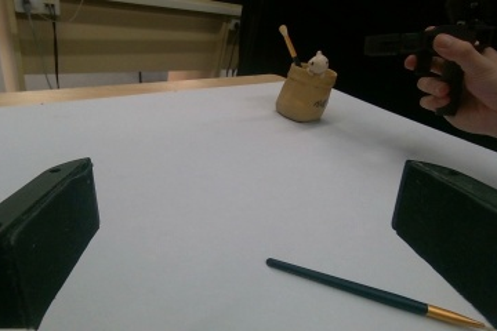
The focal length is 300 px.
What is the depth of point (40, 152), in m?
0.280
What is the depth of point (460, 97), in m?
0.392
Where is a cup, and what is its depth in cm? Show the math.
Pixel: (304, 94)
Endpoints: (294, 120), (311, 75)
Size in pixels = √((311 − 294)² + (120 − 75)²) = 48 px
Real size ≈ 7.0 cm
Distance from the camera = focal length × real size / size in pixels = 300 × 7.0 / 48 = 43.8 cm
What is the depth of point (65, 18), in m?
1.339
